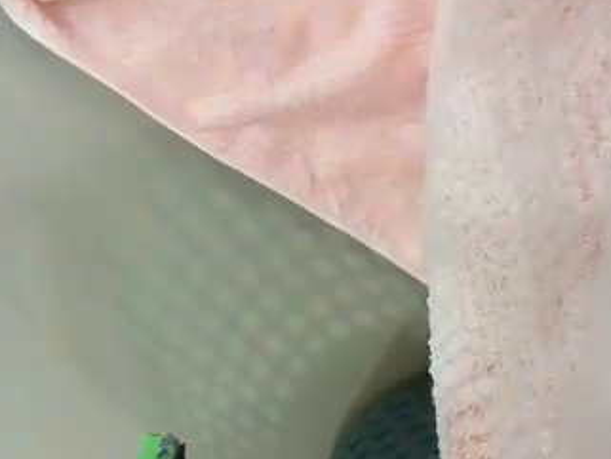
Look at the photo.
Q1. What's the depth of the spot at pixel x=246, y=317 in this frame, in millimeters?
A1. Roughly 472 millimeters from the viewpoint.

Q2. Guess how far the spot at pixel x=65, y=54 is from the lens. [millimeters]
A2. I'd say 411 millimeters.

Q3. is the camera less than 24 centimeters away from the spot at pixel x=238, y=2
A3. no

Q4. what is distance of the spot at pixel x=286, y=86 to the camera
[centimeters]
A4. That's 44.5 centimeters.

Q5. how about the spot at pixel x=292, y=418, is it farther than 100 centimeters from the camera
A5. no

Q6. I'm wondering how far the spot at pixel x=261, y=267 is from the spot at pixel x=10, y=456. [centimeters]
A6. Roughly 24.0 centimeters.

